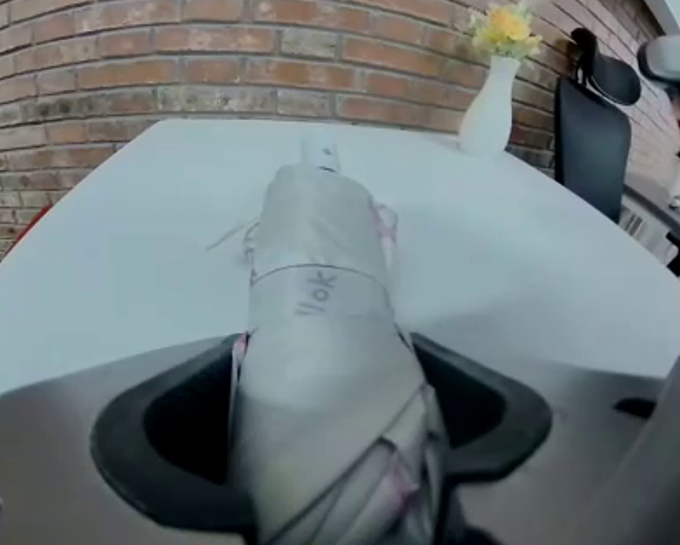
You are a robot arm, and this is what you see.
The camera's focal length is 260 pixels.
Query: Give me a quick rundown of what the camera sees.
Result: A folded light grey umbrella is held in a black gripper over a white table. A white vase with yellow flowers stands near the table's far edge, in front of a brick wall. There is a black office chair off to the right.
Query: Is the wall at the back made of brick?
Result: Yes, the back wall is brick.
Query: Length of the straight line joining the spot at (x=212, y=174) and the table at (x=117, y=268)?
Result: Approximately 16.4 cm.
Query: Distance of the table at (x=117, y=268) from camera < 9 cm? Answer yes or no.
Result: No.
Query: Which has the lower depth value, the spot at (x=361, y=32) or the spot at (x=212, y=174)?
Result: The spot at (x=212, y=174).
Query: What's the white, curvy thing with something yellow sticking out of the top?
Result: A vase of flowers
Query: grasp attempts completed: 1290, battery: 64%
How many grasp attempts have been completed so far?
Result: 1290 grasp attempts have been completed.
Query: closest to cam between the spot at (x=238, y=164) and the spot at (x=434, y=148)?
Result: The spot at (x=238, y=164).
